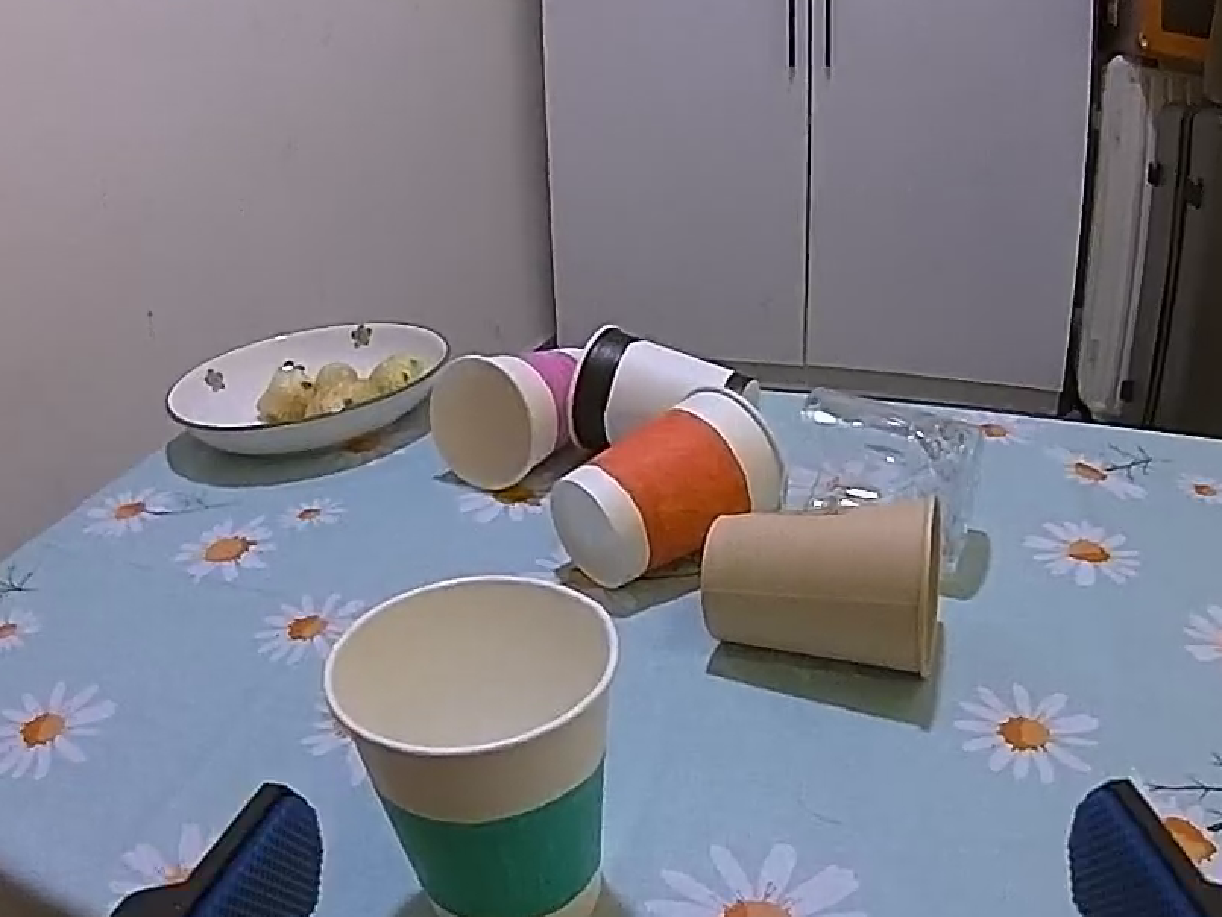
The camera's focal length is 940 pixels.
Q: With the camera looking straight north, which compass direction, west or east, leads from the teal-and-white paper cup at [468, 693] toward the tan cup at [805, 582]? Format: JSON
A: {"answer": "east"}
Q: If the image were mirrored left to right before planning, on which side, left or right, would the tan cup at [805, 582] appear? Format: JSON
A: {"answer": "left"}
